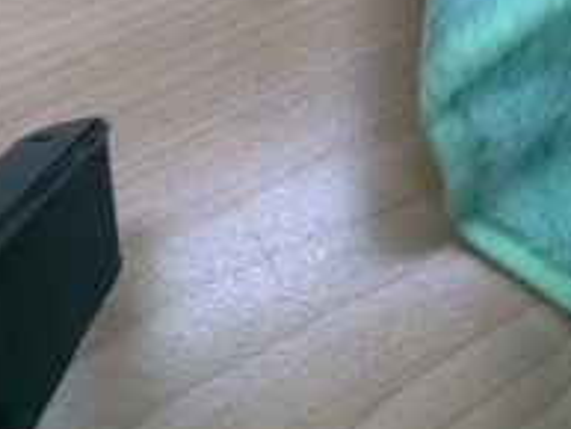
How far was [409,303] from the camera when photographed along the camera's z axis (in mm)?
113

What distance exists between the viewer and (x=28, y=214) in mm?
71

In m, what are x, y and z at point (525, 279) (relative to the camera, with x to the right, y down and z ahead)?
(0.043, 0.012, 0.115)

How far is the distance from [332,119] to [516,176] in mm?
37

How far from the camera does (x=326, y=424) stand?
4.19 inches

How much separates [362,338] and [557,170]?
44mm

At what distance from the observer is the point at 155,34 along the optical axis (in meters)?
0.130

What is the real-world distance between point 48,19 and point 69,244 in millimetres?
70

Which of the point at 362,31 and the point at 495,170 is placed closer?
the point at 495,170

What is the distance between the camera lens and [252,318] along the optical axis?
11.2cm

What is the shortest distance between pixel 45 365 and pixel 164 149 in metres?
0.054

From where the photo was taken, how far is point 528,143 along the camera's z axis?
0.103 meters

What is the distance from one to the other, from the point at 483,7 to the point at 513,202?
32 millimetres

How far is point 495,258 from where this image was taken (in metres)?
0.115

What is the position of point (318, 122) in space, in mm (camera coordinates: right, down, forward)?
(7, -18, 125)

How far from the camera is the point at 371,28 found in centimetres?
13.3

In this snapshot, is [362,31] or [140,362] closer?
[140,362]

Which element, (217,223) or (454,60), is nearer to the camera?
(454,60)

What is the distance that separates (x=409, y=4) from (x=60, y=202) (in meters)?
0.090

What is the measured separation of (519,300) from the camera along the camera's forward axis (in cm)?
11.4

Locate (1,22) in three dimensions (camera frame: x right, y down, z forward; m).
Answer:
(-0.057, -0.039, 0.130)
